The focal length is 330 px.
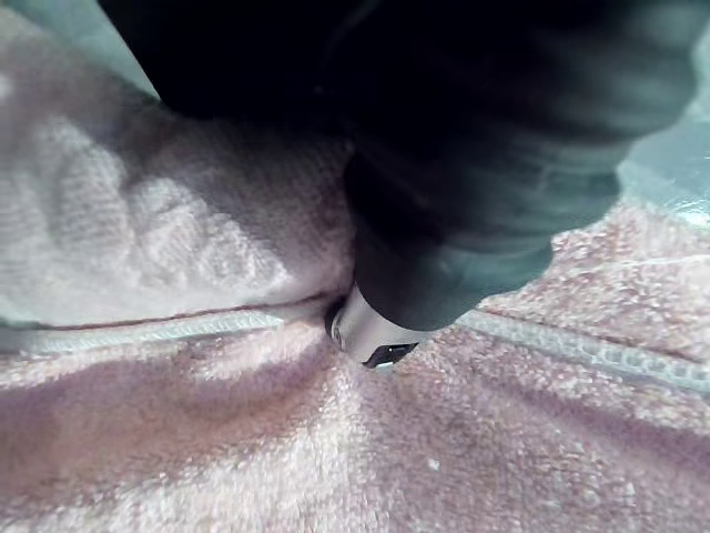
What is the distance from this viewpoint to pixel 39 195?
8.8 centimetres

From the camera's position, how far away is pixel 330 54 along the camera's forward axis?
71 mm

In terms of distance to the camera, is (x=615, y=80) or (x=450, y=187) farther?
(x=450, y=187)

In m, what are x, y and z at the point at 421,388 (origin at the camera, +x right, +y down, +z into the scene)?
(0.018, 0.036, 0.108)

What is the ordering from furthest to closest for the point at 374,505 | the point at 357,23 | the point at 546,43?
the point at 374,505, the point at 357,23, the point at 546,43

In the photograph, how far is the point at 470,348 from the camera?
0.110 m

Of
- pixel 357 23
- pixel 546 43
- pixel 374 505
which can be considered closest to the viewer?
pixel 546 43

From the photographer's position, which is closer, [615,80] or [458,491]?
[615,80]

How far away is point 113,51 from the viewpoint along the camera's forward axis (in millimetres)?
118

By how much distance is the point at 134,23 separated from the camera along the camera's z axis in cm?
11.5

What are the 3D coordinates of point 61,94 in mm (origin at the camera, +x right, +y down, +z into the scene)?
(-89, -53, 97)

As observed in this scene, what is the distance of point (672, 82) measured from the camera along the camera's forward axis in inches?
1.81

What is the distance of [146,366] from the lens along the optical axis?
0.096 m

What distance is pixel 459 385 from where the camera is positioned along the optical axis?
0.354 feet

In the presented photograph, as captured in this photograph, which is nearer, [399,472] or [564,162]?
[564,162]

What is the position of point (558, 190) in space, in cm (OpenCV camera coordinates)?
(4.0, -1.8, 6.8)

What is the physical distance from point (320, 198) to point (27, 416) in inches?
4.01

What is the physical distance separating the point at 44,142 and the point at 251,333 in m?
0.077

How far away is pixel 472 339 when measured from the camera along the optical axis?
4.34 inches

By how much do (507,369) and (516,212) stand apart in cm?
5.8

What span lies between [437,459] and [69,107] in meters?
0.150

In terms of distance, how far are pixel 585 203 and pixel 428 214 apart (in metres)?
0.035

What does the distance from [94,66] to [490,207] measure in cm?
12.8
